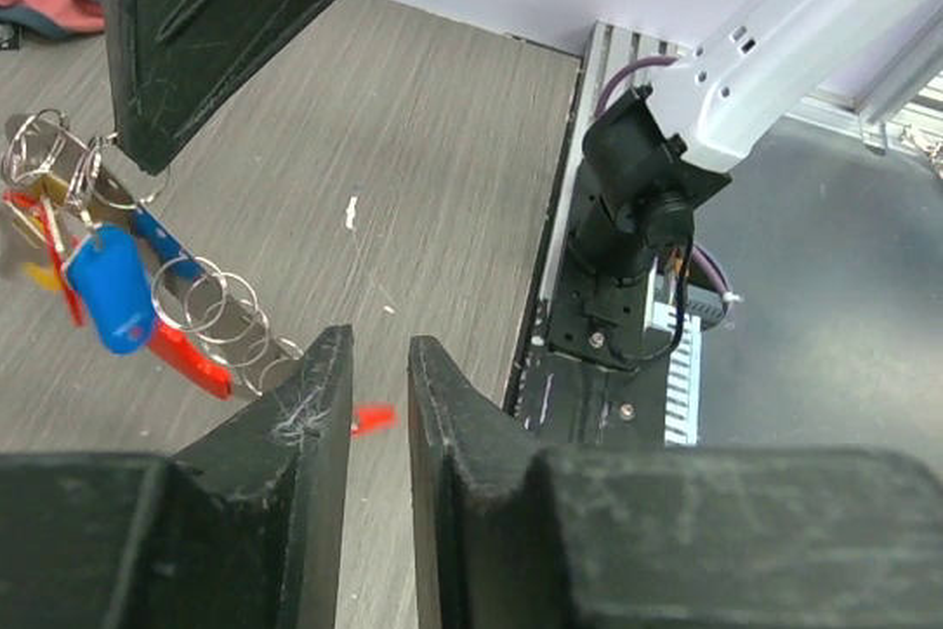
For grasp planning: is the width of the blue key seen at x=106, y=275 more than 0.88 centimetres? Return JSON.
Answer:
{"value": true}
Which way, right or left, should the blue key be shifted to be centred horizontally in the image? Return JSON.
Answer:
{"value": "right"}
